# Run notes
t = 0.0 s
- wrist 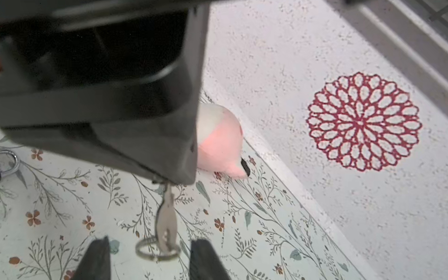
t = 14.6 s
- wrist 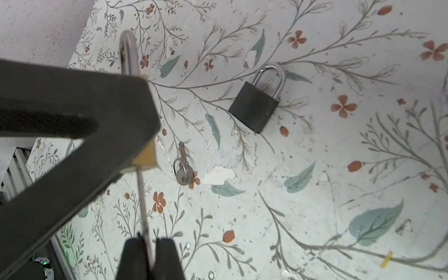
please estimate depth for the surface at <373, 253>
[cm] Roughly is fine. about 21 centimeters
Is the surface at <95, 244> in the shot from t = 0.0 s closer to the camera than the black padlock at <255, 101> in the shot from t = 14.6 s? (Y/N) Y
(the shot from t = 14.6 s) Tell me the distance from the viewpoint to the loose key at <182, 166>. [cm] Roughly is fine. about 29 centimeters
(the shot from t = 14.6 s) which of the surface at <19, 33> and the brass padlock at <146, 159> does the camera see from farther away the surface at <19, 33>
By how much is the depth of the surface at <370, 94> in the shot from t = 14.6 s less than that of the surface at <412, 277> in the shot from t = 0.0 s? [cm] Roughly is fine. 49 centimeters
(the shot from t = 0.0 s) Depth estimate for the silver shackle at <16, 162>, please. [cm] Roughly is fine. about 27 centimeters
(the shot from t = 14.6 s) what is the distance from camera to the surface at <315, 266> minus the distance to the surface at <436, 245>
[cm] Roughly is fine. about 3 centimeters
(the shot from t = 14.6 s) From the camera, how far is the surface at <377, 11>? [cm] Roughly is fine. about 23 centimeters
